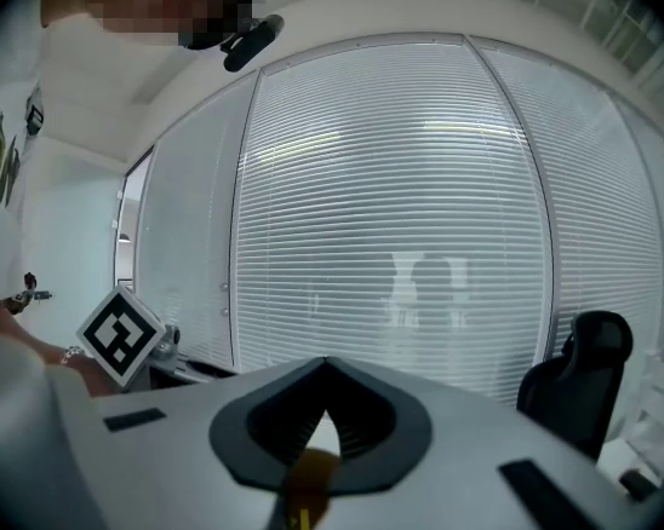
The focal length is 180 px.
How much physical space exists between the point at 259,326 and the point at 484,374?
0.756 metres

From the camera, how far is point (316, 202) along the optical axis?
0.574 metres

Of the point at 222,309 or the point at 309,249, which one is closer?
the point at 309,249

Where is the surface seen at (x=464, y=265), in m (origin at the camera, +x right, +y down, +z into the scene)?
(0.367, 0.000, 0.440)

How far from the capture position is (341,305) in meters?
0.536

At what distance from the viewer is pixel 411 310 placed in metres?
0.479

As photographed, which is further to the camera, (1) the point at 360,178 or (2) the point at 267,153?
(2) the point at 267,153

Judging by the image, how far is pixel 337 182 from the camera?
1.829 ft

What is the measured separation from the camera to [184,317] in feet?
2.470

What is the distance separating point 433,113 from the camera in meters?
0.468

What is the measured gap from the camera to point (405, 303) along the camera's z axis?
1.590 feet

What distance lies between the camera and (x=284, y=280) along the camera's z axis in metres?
0.595

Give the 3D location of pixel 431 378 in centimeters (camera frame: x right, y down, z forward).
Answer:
(29.7, 33.8, 45.0)

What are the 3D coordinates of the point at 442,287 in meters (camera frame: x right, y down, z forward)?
(0.306, 0.061, 0.456)

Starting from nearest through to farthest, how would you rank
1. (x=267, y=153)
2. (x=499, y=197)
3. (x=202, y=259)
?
(x=499, y=197)
(x=267, y=153)
(x=202, y=259)

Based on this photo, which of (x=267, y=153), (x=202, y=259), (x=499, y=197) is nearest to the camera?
(x=499, y=197)

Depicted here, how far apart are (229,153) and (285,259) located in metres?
0.608

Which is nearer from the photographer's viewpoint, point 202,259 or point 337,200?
point 337,200

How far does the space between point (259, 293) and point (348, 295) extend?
0.316 meters

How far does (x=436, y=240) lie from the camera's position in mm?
465

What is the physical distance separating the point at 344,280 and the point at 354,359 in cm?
24.8

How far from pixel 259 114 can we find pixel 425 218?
85.4 cm

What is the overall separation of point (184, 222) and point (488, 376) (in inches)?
55.24
